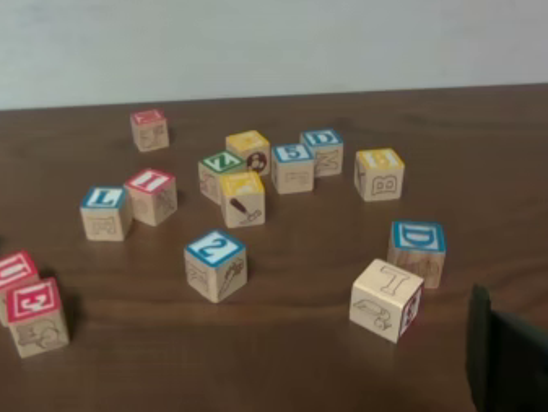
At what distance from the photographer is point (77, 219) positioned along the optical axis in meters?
0.416

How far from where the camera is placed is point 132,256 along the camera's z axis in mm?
379

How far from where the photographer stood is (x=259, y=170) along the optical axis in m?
0.457

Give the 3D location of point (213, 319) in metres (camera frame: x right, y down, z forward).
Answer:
(-0.038, 0.070, 0.331)

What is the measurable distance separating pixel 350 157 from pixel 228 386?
267 mm

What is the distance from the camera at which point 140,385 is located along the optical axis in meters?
0.290

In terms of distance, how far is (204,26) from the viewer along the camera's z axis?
1.857ft

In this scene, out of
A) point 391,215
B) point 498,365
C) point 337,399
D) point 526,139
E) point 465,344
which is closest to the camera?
point 498,365

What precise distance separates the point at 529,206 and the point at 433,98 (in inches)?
8.20

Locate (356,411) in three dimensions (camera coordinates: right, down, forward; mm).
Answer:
(41, 104, 284)

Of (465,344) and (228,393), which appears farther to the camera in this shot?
(465,344)

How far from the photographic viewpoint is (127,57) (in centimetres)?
57.6

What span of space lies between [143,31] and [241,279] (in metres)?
0.343

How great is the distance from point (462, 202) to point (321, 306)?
0.166m

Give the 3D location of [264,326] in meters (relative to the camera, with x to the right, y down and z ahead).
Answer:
(-0.007, 0.073, 0.328)

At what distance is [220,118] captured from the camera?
1.874 feet

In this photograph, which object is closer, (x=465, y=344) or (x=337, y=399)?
(x=337, y=399)

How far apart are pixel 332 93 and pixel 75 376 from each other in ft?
1.445

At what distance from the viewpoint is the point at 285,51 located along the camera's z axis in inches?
23.29

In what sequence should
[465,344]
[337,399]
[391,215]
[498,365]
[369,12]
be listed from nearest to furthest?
[498,365]
[337,399]
[465,344]
[391,215]
[369,12]

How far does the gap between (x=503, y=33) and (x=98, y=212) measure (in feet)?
1.594

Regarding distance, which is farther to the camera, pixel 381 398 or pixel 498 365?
pixel 381 398

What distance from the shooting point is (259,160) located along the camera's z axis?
454 mm
